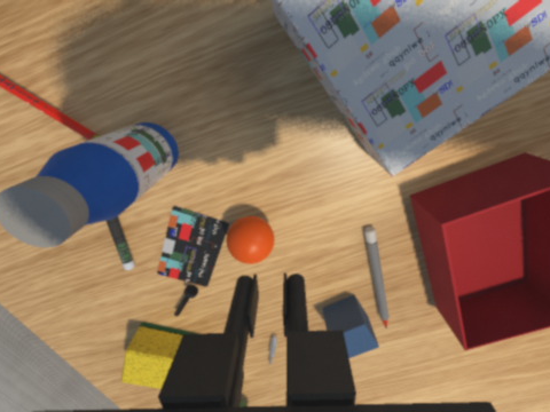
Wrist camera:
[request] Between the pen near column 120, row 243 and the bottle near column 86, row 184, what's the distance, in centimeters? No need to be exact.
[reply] about 14 cm
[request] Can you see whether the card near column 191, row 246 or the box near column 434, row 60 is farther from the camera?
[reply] the card
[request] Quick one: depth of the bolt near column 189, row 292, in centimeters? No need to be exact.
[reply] about 28 cm
